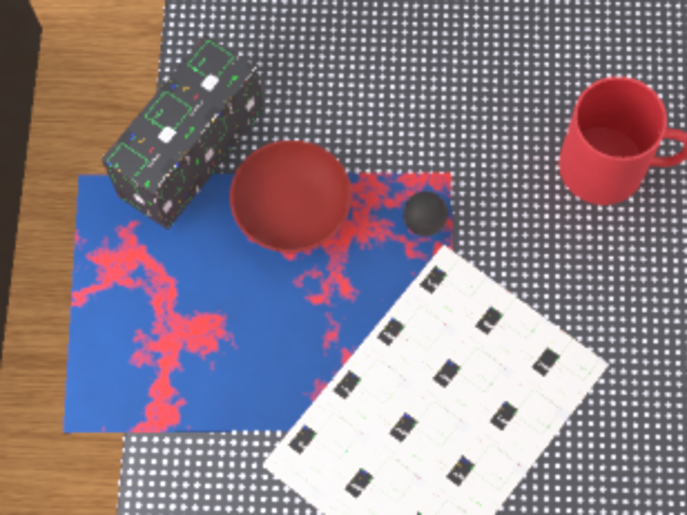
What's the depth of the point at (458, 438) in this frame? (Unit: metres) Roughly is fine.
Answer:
Maybe 1.3 m.
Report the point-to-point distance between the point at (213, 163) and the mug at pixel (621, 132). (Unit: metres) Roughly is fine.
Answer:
Somewhere around 0.4 m.
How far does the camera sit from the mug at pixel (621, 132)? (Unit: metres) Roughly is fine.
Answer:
I'd estimate 1.4 m.
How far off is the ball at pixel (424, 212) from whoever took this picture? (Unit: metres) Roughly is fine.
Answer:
I'd estimate 1.3 m.
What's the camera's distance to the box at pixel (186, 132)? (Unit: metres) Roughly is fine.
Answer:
I'd estimate 1.3 m.
